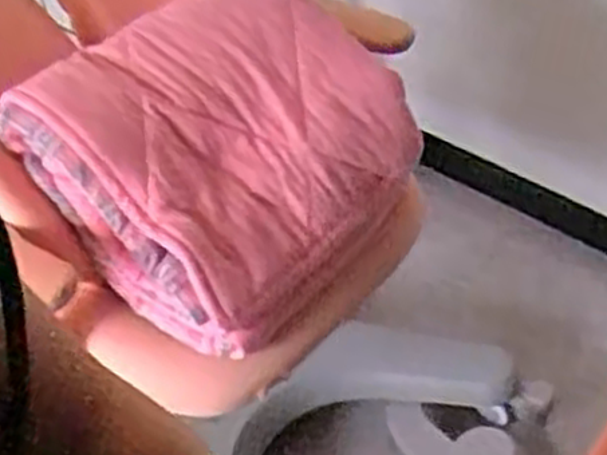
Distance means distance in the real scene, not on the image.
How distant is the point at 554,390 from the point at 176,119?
2.397 feet

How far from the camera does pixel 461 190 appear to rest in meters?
1.857

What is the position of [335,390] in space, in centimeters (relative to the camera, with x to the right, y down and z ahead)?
(4.7, 23.9, 145.5)

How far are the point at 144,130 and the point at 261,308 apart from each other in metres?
0.200

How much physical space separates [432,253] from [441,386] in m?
0.452

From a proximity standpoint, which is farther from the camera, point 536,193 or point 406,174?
point 536,193

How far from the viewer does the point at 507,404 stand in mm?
1421

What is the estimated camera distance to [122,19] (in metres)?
1.024

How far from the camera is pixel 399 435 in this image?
4.605 feet

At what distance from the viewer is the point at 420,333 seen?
1.522 m

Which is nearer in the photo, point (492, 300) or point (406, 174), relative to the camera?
point (406, 174)

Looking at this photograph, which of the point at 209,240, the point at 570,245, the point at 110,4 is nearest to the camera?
the point at 209,240

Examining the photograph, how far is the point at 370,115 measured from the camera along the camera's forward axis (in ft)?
3.318

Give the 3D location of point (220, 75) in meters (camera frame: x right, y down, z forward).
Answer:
(-0.080, -0.148, 0.985)

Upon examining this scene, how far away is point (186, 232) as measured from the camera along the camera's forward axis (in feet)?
3.043

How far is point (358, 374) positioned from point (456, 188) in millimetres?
530

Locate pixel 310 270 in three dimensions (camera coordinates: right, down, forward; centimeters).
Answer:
(0.7, 4.3, 98.9)

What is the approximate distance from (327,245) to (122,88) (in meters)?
0.247

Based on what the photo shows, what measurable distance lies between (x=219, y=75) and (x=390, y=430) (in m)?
0.642

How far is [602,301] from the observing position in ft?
5.540

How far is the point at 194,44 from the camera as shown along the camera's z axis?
995 millimetres

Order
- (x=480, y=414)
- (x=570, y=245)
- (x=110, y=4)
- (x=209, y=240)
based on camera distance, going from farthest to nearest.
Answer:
(x=570, y=245)
(x=480, y=414)
(x=110, y=4)
(x=209, y=240)

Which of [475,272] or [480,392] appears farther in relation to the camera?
[475,272]
